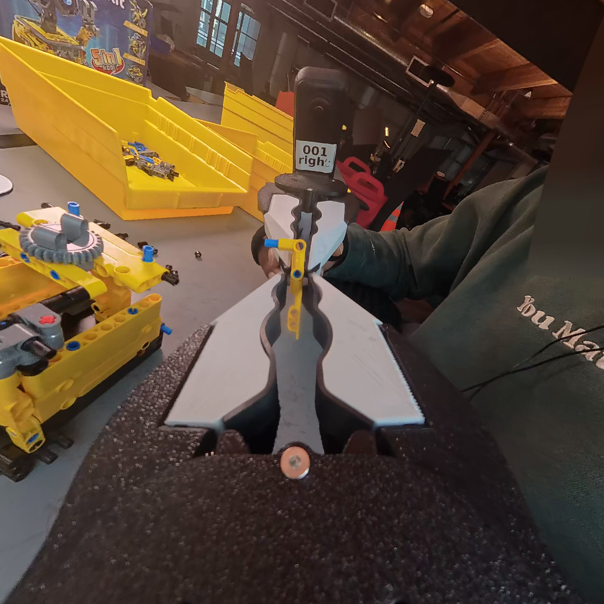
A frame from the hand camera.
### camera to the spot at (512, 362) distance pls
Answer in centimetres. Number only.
22.1

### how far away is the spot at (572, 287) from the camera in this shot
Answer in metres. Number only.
0.209

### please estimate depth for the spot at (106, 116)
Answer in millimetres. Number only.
453

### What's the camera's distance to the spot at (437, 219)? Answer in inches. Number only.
16.0

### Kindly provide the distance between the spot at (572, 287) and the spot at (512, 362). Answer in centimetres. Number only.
7.7

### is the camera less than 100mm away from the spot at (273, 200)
no

